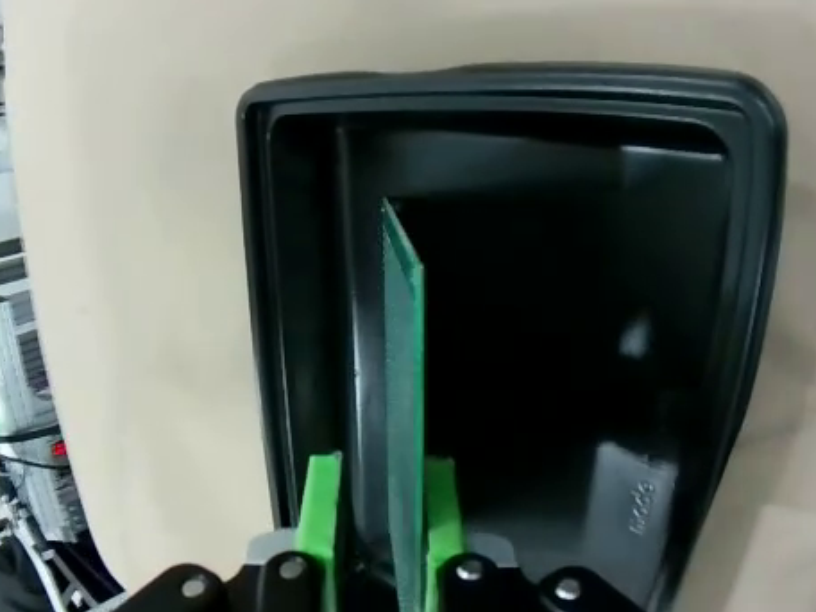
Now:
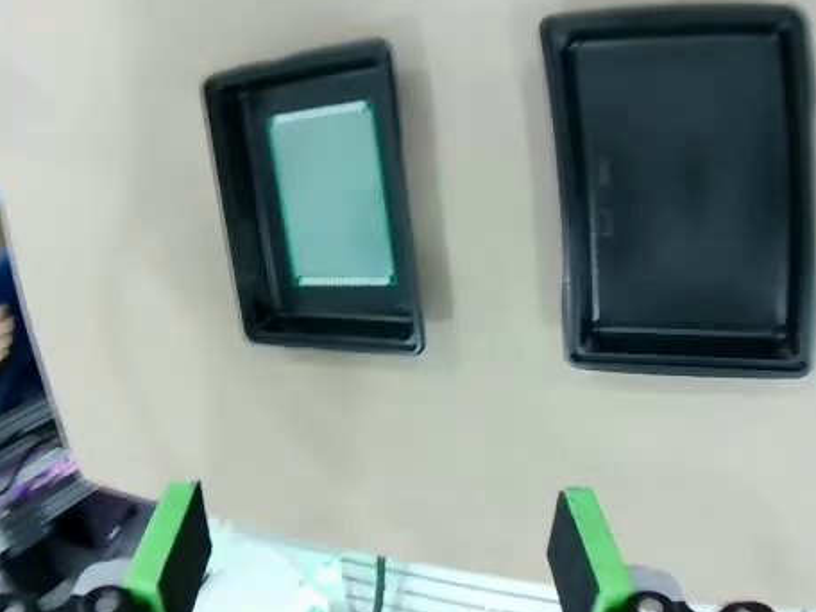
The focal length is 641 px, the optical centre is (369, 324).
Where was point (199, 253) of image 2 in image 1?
[242, 395]
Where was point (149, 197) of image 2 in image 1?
[174, 271]
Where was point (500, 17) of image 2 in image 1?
out of view
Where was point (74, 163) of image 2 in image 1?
[86, 179]
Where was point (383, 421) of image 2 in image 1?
out of view
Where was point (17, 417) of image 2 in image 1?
hidden
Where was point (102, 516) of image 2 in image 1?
hidden
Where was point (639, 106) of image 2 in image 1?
out of view
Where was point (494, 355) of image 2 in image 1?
out of view
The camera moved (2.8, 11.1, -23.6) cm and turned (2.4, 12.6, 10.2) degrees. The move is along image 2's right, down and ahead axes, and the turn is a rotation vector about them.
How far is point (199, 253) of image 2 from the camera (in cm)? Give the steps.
In image 1: (242, 395)
Lens distortion: small
Without the rotation = (242, 395) rotated by (-2.4, -12.6, -10.2) degrees = (104, 464)
Shift in y = 464 - 253 = 211 px
Pixels from centre = 464 - 324 = 140 px
Depth = (focal length * move down - pixels from centre * move ahead) / shift = (641 * 11.1 - 140 * (-23.6)) / 211 = (7115.1 - (-3304)) / 211 = 10419.1 / 211 = 49.4 cm
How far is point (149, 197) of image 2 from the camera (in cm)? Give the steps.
In image 1: (174, 271)
Lens distortion: too large to triangulate
Depth ~ 49.4 cm
